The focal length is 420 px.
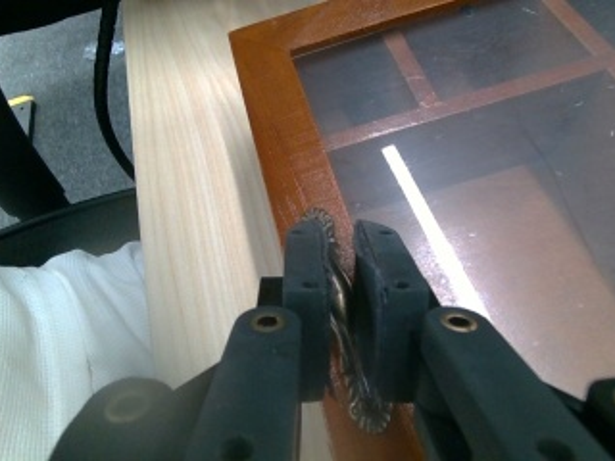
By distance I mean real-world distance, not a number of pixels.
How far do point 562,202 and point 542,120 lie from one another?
42mm

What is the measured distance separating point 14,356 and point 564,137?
0.970 ft

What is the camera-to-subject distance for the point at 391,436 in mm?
90

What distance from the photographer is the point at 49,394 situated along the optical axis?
22.9 cm

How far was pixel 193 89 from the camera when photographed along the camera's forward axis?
0.251 meters

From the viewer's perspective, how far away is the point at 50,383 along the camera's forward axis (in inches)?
9.18

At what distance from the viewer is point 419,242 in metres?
0.169

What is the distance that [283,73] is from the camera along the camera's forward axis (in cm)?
19.2

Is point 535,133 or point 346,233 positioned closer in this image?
point 346,233

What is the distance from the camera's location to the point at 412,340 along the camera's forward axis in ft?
0.261

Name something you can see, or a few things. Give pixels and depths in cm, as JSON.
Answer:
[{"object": "wooden box", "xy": [279, 123], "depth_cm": 17.7}]

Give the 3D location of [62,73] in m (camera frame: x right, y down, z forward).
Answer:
(-0.794, -0.508, 1.331)

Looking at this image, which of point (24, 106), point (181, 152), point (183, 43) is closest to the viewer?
point (181, 152)

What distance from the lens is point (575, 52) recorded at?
202 millimetres

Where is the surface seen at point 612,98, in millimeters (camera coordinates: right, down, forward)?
(138, -60, 189)

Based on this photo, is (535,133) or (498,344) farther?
(535,133)

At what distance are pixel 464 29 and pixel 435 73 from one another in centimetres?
3.3

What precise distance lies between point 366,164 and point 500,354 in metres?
0.131
